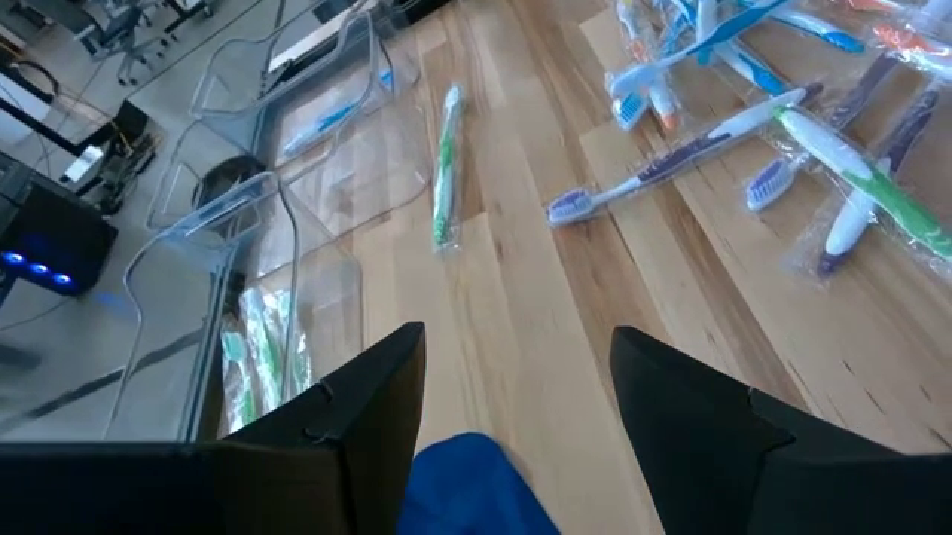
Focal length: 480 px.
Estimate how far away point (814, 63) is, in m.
0.31
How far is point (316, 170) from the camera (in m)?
0.55
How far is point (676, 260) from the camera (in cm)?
28.7
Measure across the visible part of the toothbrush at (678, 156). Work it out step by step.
True size ≈ 18.0 cm
Opposite edges: (549, 217), (815, 94)
Size in pixels = √((815 - 549)² + (217 - 94)²) = 293 px
